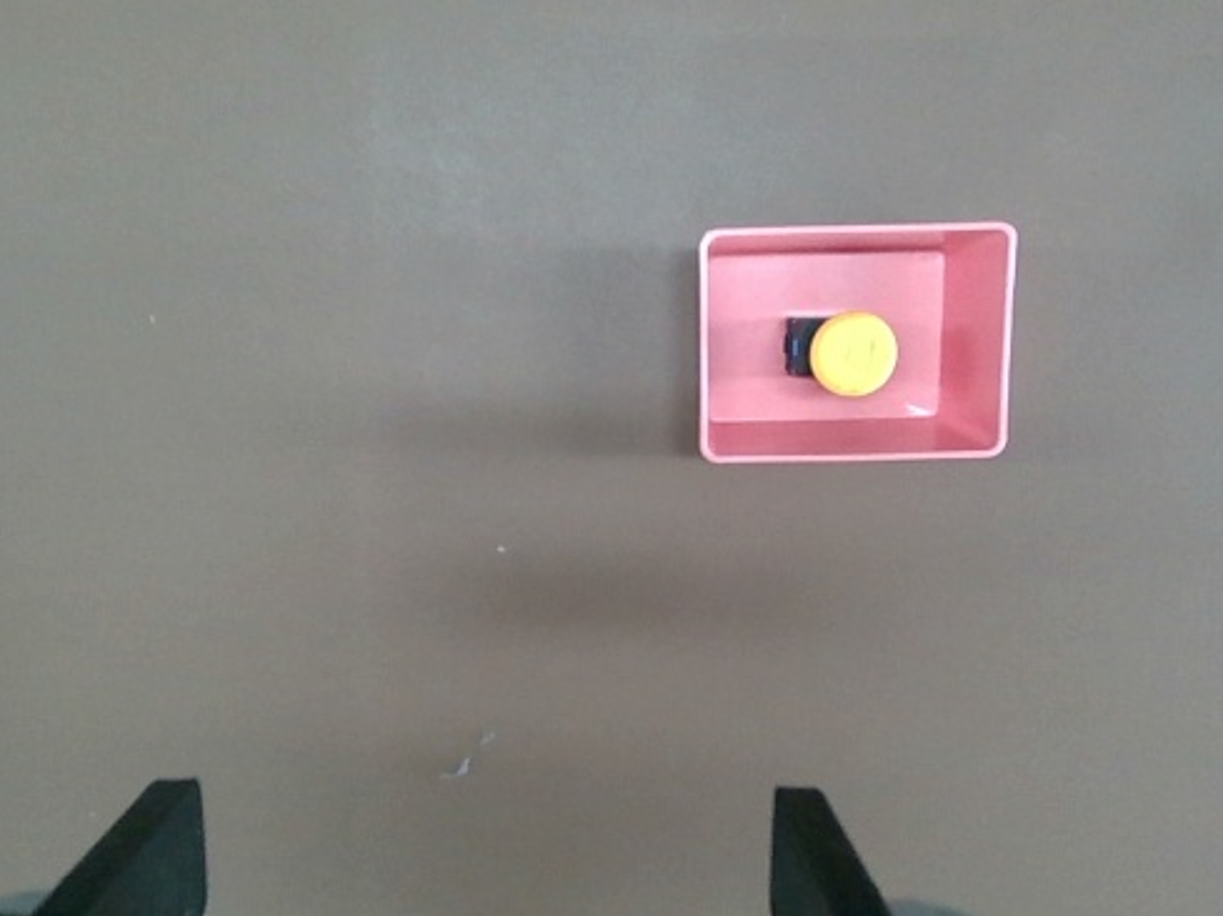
**In the camera's frame, what displacement brings the pink box located at (936, 281) to where the yellow button located at (851, 349) is? Give left/right, up/down and forward/back.**
left 0.065 meters / down 0.043 meters / back 0.068 meters

**Is the yellow button less than 0.02 meters wide from edge to edge? Yes or no?**
no

